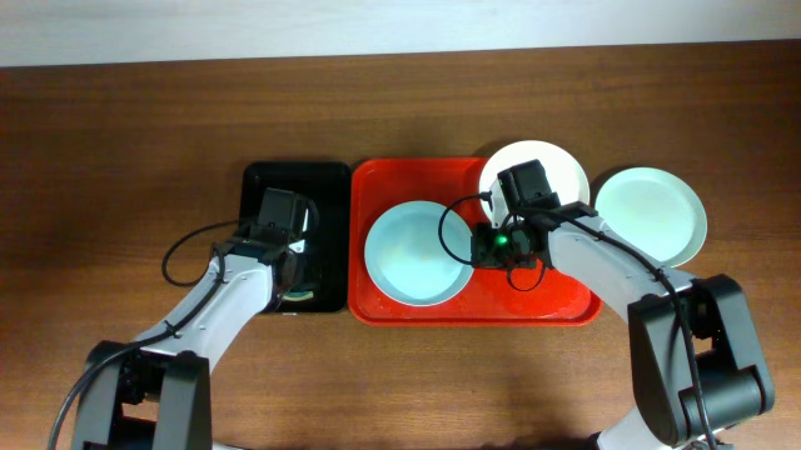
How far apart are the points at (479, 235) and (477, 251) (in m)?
0.03
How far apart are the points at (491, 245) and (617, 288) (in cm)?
29.9
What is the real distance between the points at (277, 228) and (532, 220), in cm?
30.9
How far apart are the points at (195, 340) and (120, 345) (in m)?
0.06
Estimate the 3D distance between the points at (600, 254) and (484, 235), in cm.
27.0
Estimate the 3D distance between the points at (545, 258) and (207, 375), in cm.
40.2
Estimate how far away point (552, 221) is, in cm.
65.7
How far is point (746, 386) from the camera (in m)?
0.47
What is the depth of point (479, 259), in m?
0.82
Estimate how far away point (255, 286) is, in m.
0.60
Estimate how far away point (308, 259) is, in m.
0.82
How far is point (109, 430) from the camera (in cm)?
43.7
